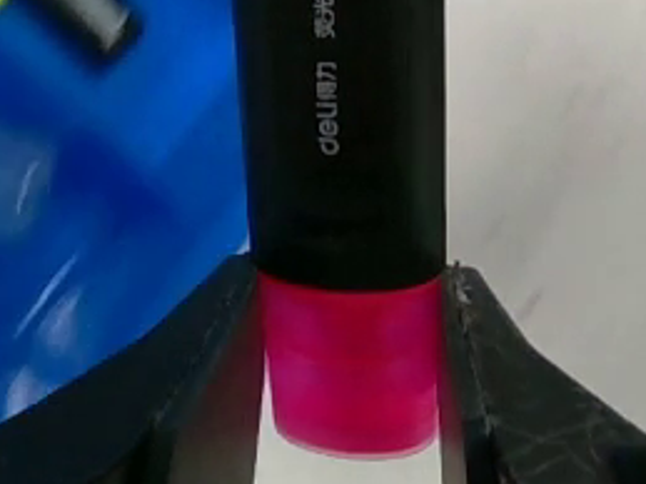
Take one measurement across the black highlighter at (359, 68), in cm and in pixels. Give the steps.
Actual size: about 2.6 cm
Opposite edges: (241, 73), (445, 66)
Size in pixels = sqrt((445 - 241)^2 + (73 - 66)^2) = 204 px
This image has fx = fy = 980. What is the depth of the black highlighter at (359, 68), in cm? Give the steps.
Distance from the camera = focal length * actual size / size in pixels = 980 * 2.6 / 204 = 12.5 cm
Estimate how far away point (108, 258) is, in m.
0.307
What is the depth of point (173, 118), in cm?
33.3
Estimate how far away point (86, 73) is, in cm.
31.7
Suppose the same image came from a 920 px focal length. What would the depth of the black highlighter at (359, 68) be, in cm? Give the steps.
Distance from the camera = focal length * actual size / size in pixels = 920 * 2.6 / 204 = 11.7 cm
